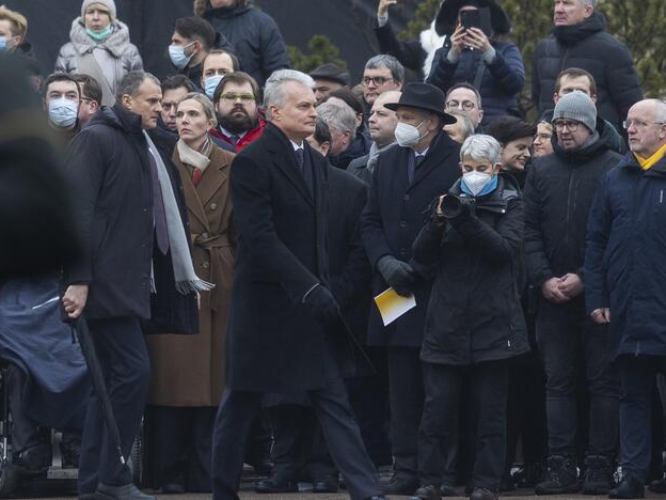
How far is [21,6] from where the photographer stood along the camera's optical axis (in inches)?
1101

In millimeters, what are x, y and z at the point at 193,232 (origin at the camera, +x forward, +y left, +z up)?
(19820, 796, 101)

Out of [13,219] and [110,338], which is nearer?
[13,219]

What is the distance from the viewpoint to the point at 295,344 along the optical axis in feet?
53.8

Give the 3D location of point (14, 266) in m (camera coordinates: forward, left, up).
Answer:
(5.24, 0.48, -0.02)

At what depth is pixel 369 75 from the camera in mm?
24046

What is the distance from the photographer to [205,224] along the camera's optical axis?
64.9 ft

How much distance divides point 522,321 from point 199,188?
2.52 meters

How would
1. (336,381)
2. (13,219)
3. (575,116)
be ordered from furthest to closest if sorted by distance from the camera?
(575,116), (336,381), (13,219)

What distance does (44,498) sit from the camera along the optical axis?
19499 mm

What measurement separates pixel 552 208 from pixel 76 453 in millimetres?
3024

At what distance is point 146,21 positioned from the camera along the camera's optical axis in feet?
94.9

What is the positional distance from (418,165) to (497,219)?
0.93 metres

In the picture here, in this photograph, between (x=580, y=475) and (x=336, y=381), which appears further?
(x=580, y=475)

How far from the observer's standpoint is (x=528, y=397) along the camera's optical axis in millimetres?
20225

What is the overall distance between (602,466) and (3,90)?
1391 centimetres

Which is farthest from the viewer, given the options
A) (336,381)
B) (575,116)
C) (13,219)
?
(575,116)

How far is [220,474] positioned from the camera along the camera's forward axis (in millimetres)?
16255

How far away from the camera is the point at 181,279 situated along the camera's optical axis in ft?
59.5

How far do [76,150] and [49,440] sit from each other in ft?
8.45

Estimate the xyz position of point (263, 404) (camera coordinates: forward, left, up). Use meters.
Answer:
(19.64, 0.40, -0.87)

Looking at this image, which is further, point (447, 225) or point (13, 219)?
point (447, 225)

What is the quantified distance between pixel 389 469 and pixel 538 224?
7.69ft
